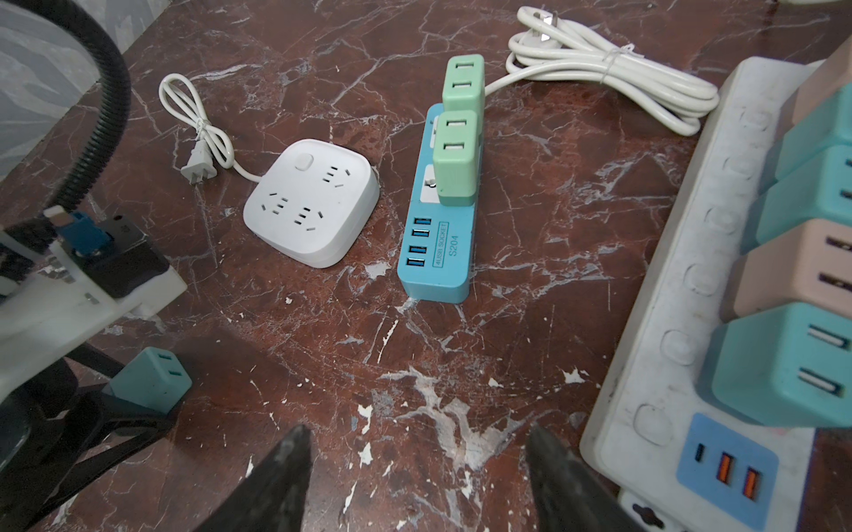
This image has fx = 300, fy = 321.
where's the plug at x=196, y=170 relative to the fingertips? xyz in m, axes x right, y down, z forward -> (-0.227, -0.146, 0.222)
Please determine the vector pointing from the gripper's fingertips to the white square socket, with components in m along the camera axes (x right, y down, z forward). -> (-0.082, -0.106, 0.157)
